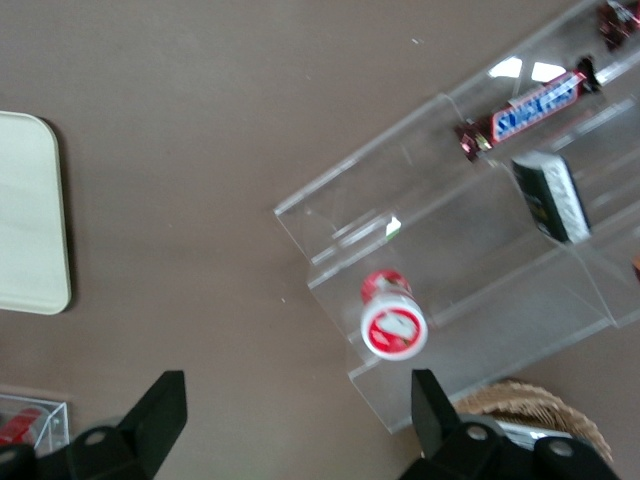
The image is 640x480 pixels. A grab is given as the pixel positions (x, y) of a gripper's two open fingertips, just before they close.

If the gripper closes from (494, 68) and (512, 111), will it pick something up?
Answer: No

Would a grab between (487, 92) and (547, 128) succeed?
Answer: Yes

